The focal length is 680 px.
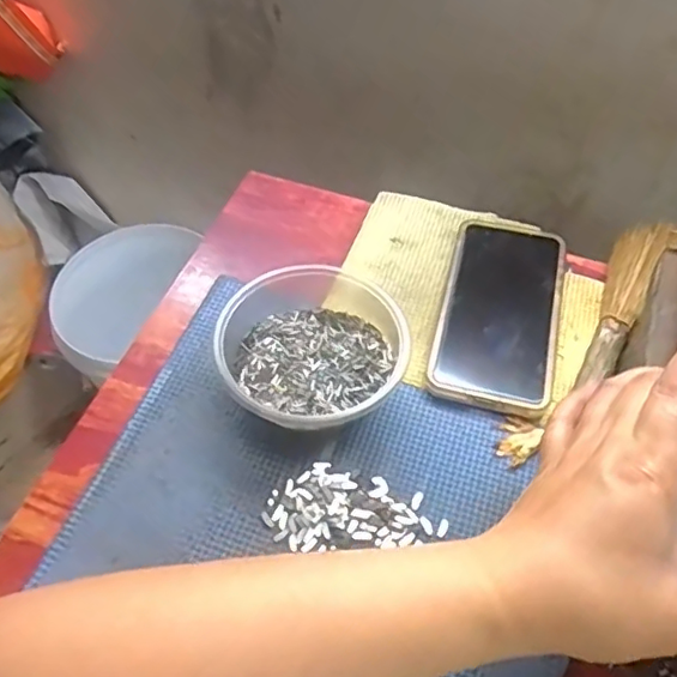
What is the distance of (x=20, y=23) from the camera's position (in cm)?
80.6

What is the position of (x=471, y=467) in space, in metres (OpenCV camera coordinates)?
(0.078, 0.077, 0.402)

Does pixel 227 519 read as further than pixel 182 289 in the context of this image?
No

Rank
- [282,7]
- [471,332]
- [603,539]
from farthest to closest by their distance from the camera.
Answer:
[282,7] → [471,332] → [603,539]

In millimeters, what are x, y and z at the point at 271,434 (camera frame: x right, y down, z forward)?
(-41, 58, 407)

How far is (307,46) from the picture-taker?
724 mm

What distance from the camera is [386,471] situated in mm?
399

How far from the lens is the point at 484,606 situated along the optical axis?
0.26 m

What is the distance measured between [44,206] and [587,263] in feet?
2.86

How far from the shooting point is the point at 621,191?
0.63 m

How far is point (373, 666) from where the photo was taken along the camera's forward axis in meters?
0.26

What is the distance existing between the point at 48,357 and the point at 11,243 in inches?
7.35

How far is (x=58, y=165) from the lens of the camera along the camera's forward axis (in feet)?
3.84

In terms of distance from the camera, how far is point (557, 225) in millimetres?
692

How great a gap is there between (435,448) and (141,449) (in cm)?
17.8

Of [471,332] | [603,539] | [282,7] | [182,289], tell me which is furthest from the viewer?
[282,7]

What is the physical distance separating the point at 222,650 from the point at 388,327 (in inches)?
9.04

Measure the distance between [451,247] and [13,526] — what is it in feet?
1.15

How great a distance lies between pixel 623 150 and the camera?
60.4cm

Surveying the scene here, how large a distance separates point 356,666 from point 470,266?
0.30 m

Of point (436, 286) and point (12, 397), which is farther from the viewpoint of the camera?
point (12, 397)

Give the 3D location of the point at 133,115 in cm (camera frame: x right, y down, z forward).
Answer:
(-30.4, -33.0, 99.5)

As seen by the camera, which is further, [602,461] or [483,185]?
[483,185]
